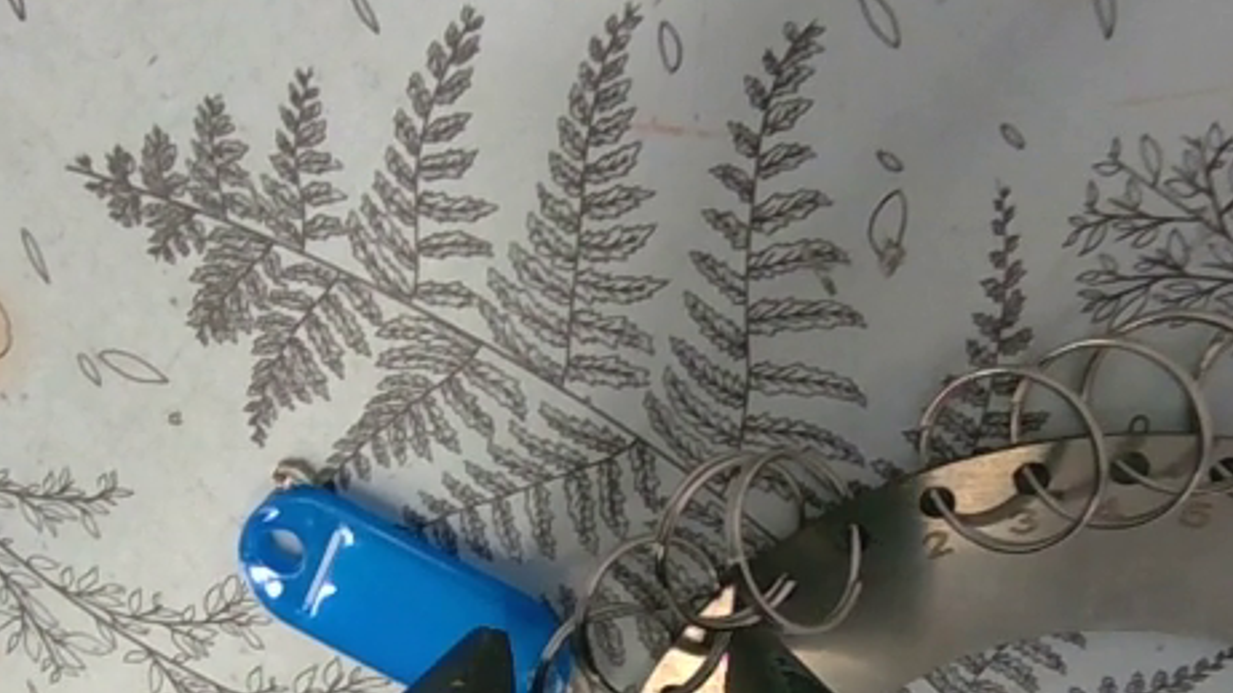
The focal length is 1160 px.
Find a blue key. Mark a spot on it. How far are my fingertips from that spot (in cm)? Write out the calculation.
Where the fingertips would meet: at (617, 651), depth: about 14.9 cm
Blue key: at (375, 587), depth: about 15.5 cm
Forward = object depth - fingertip depth = 15.5 - 14.9 = 0.6 cm
Right of the fingertips: about -3.2 cm
Down from the fingertips: about -0.8 cm
Straight-line distance = sqrt(forward^2 + right^2 + down^2) = sqrt(0.6^2 + (-3.2)^2 + (-0.8)^2) = 3.4 cm
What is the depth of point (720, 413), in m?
0.145
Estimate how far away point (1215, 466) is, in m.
0.139
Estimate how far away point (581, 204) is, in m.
0.136
